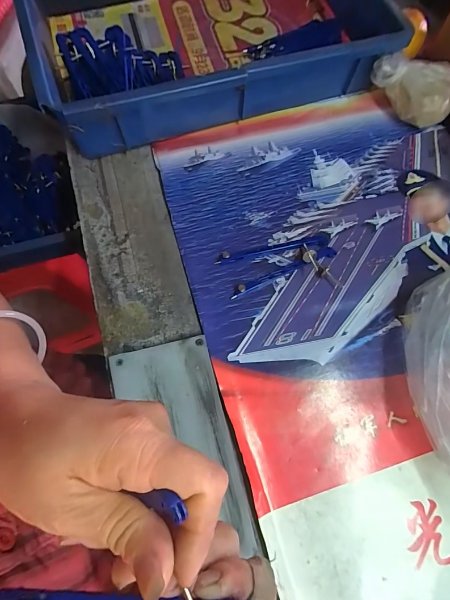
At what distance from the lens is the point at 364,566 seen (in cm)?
26.8

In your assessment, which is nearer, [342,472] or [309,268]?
[342,472]

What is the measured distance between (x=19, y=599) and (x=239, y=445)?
0.18 meters

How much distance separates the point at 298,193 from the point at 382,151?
0.13 metres

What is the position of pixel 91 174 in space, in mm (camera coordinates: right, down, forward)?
(-161, -151, 400)

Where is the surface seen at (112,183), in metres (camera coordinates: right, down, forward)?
(-0.135, -0.139, 0.396)

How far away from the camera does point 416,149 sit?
0.42m

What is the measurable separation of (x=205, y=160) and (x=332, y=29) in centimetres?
25.5

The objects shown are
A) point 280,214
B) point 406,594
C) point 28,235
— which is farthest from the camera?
point 28,235

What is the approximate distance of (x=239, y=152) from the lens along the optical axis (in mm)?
409

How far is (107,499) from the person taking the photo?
0.454 ft

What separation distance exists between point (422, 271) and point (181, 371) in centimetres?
28.4

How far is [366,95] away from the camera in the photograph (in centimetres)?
44.6

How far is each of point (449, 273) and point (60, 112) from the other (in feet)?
1.36

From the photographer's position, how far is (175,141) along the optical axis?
0.41 metres

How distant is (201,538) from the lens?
0.431 ft

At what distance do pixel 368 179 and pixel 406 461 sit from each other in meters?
0.32

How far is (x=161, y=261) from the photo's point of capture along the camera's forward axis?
363 millimetres

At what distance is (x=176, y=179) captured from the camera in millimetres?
396

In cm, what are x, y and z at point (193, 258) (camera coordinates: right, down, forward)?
(-3.5, -4.5, 36.2)

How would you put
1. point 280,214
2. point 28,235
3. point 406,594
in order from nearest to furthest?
point 406,594
point 280,214
point 28,235

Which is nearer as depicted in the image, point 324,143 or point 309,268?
point 309,268

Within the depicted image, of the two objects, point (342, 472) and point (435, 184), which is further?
point (435, 184)
